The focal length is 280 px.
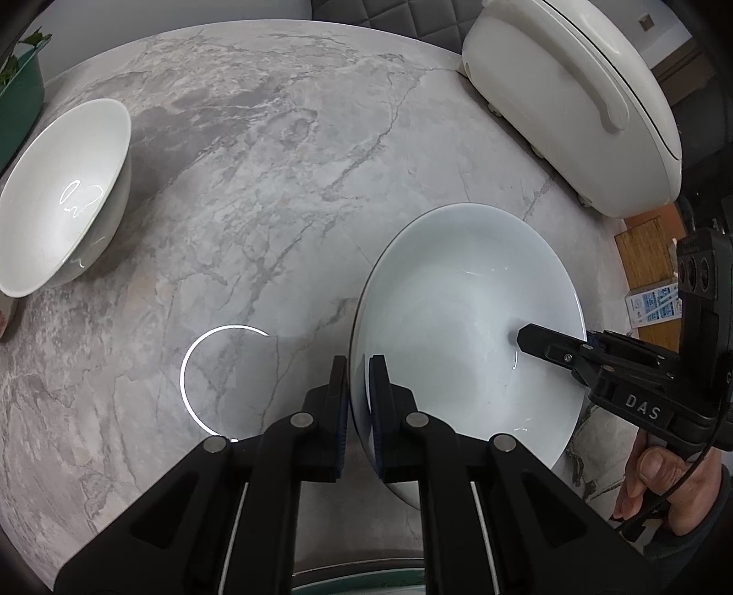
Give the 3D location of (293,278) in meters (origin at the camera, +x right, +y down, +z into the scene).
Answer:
(-0.037, -0.009, 0.159)

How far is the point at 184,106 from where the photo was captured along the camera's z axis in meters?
0.161

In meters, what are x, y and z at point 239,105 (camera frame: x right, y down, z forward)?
(-0.095, -0.151, 0.175)

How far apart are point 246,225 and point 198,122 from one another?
0.106 m

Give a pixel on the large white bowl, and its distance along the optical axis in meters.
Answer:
[467,321], 0.169 meters

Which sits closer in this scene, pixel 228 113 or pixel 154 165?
pixel 154 165

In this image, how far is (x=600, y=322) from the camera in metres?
0.247

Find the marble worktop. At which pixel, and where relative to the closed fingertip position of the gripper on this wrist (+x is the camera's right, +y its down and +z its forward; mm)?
(283, 192), offset (-48, -99, 38)

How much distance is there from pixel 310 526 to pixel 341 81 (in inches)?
13.77

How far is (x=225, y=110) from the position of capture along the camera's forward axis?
0.561 ft

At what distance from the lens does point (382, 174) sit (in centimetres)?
19.4

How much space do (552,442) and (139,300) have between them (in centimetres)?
26.7

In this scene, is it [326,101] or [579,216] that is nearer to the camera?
[326,101]

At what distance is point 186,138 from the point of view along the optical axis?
0.157 meters

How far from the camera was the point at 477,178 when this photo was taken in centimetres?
22.4

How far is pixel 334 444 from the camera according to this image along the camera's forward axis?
0.235 ft

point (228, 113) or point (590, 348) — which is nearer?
point (590, 348)

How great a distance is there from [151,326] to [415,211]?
0.616ft

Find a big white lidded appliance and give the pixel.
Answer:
[571, 101]

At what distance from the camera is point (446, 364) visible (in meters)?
0.163
